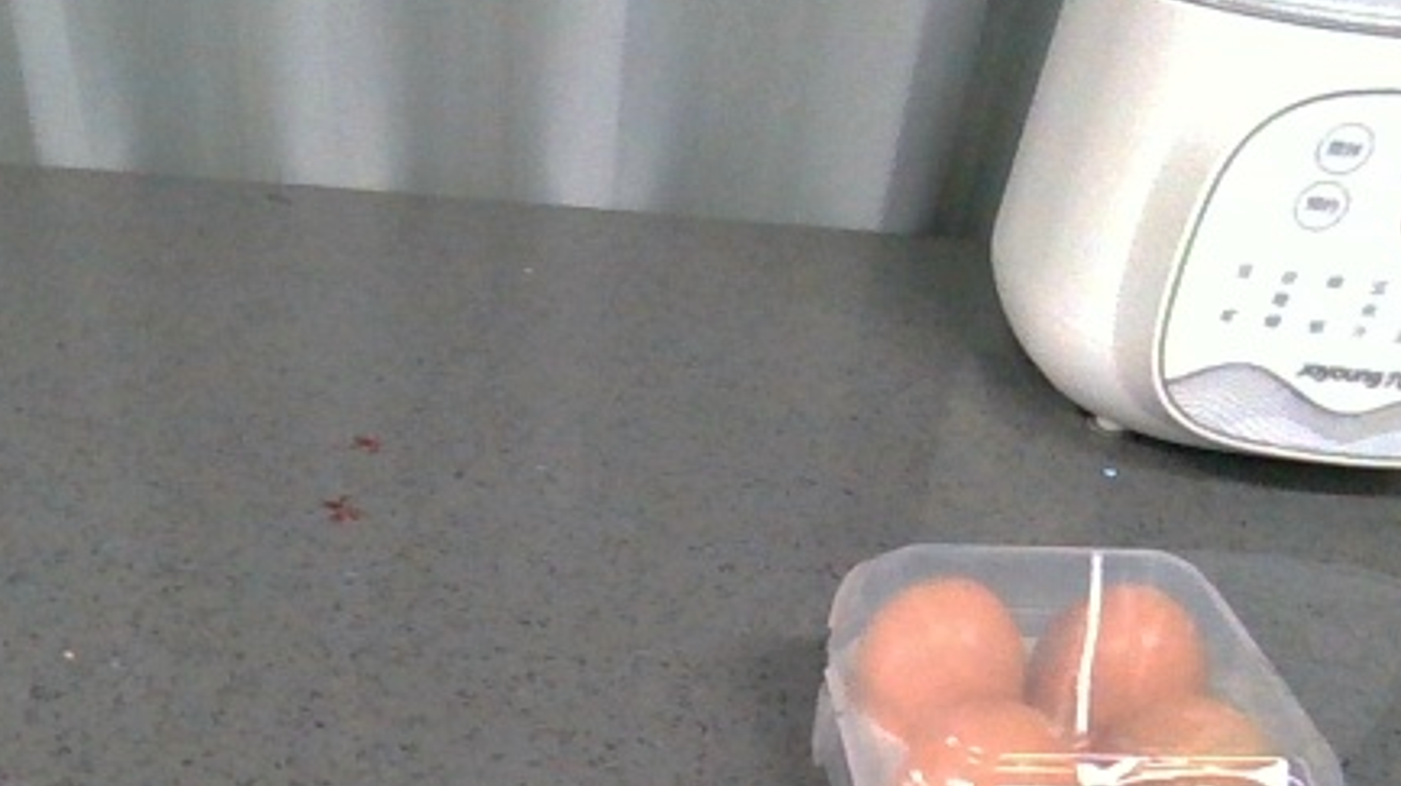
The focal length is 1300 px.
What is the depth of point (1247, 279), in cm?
45.3
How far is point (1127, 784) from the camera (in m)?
0.27
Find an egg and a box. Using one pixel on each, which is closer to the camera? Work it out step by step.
Egg: at (939, 651), depth ≈ 31.4 cm
Box: at (1182, 752), depth ≈ 28.1 cm
Compare the depths: 28.1 < 31.4
Answer: box
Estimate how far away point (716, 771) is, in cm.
35.3
